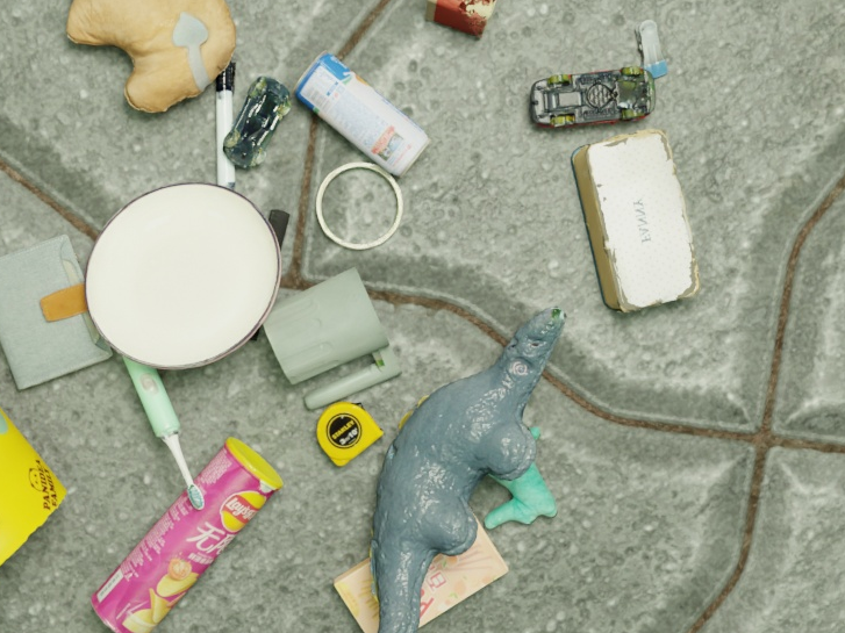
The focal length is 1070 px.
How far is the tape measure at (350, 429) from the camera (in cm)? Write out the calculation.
Edges: (322, 450), (369, 413)
True span ≈ 5.9 cm
Span in pixels = √((369 - 322)² + (450 - 413)²) = 60 px
Distance = focal length × true span / span in pixels = 1070 × 5.9 / 60 = 105.2 cm
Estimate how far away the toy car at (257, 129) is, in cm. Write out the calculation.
Edges: (279, 82), (236, 168)
True span ≈ 9.4 cm
Span in pixels = √((279 - 236)² + (168 - 82)²) = 96 px
Distance = focal length × true span / span in pixels = 1070 × 9.4 / 96 = 104.8 cm
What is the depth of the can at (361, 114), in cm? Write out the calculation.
Edges: (307, 69), (417, 160)
True span ≈ 13.8 cm
Span in pixels = √((417 - 307)² + (160 - 69)²) = 143 px
Distance = focal length × true span / span in pixels = 1070 × 13.8 / 143 = 103.3 cm
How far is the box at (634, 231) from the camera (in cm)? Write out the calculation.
Edges: (618, 135), (656, 305)
True span ≈ 16.9 cm
Span in pixels = √((656 - 618)² + (305 - 135)²) = 174 px
Distance = focal length × true span / span in pixels = 1070 × 16.9 / 174 = 103.9 cm
